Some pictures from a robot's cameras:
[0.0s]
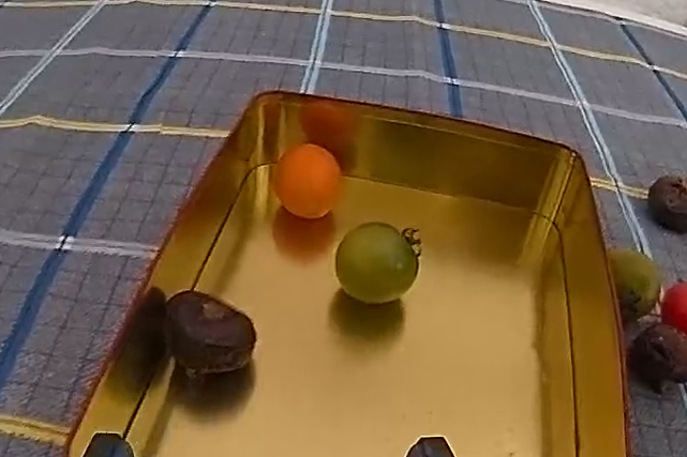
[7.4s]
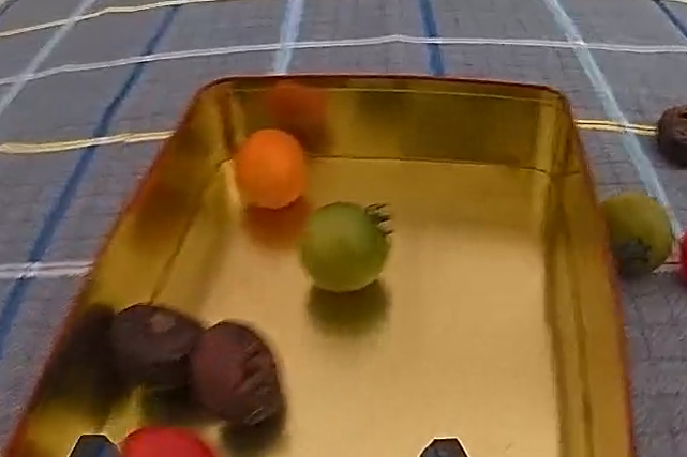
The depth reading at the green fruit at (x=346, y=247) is 25 cm.
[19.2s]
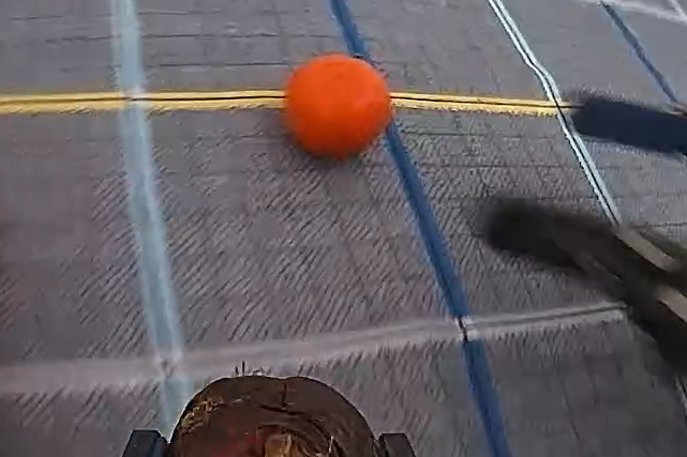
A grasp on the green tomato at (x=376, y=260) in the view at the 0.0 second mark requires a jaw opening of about 4 cm.
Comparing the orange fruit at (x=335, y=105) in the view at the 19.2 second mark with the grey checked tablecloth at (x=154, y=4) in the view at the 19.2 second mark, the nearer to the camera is the orange fruit.
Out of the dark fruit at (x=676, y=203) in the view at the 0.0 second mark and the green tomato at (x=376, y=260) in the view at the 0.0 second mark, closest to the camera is the green tomato.
